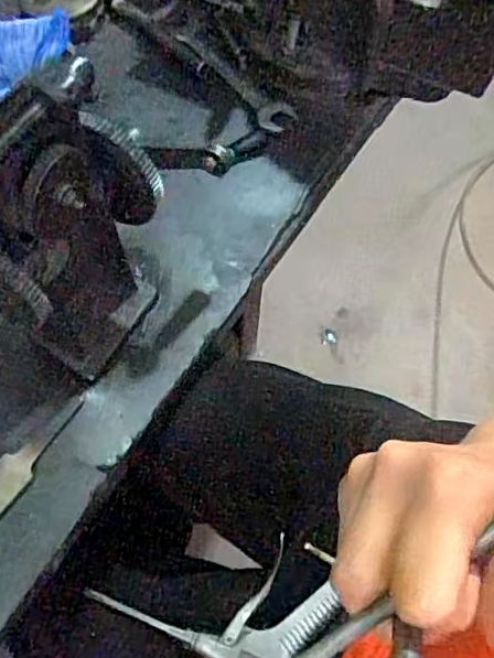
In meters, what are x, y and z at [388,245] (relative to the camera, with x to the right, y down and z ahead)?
(0.268, -0.159, 1.216)

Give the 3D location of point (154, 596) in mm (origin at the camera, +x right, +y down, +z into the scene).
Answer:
(-72, 206, 471)

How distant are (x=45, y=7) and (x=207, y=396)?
402 mm

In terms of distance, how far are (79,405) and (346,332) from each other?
0.808 m

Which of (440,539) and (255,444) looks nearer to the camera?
(440,539)

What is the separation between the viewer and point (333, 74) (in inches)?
21.83

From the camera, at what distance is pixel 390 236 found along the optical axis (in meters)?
1.220

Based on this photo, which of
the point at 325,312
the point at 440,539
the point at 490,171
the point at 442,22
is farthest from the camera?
the point at 490,171

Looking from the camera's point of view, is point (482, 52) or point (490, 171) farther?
point (490, 171)

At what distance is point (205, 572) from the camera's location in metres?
0.483

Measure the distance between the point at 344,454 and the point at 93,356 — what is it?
21.2cm

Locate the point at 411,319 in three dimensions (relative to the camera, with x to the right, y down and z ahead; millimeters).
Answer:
(301, -17, 1174)

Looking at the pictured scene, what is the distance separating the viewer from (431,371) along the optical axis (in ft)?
3.738

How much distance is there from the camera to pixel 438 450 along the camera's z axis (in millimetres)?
219

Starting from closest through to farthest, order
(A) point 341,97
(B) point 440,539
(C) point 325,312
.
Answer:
(B) point 440,539
(A) point 341,97
(C) point 325,312

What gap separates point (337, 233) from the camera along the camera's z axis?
120.2cm

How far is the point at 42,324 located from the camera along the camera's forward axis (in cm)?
40.6

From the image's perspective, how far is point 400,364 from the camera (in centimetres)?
114.1

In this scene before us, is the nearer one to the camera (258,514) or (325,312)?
(258,514)

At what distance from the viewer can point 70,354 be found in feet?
1.336

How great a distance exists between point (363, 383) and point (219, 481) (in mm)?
671

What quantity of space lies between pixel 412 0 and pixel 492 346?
790mm

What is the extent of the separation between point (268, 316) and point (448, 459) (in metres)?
0.909
